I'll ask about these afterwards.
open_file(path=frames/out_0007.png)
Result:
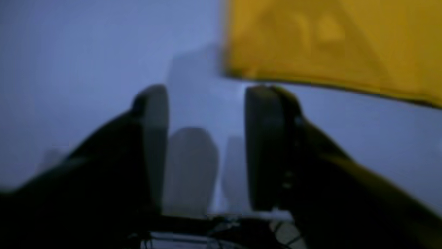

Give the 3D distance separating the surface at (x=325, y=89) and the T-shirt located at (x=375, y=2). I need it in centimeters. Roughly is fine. about 9 cm
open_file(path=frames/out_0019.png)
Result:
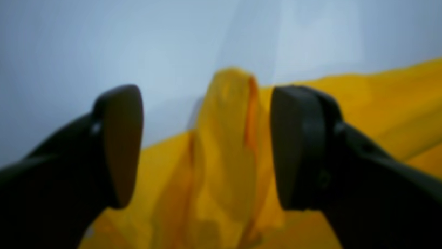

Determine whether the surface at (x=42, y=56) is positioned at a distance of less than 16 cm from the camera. no
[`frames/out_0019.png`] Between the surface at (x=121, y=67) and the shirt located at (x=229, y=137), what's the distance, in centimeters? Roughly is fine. about 9 cm
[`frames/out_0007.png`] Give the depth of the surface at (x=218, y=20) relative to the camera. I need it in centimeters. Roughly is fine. about 16 cm
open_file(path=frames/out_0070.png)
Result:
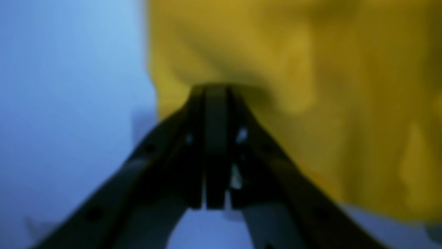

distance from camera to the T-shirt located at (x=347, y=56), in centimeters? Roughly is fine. about 12 cm
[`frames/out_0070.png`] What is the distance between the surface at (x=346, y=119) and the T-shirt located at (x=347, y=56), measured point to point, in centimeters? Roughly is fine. about 3 cm
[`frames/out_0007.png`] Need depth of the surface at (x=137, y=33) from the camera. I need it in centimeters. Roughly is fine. about 15 cm
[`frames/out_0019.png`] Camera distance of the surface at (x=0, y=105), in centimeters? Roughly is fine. about 21 cm
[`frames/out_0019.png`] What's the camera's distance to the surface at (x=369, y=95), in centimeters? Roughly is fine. about 20 cm
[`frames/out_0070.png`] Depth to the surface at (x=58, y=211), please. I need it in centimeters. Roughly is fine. about 17 cm
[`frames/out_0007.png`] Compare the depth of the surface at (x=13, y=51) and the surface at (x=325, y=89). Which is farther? the surface at (x=325, y=89)
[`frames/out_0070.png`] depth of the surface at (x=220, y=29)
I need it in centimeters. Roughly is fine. about 11 cm
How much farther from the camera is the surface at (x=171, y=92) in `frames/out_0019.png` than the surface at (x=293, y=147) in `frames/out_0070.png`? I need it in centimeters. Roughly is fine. 7 cm
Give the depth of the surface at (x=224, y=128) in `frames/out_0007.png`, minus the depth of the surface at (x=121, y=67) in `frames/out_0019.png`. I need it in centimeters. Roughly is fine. -5 cm
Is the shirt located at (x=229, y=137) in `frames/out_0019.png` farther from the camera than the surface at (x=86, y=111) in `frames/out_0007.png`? yes
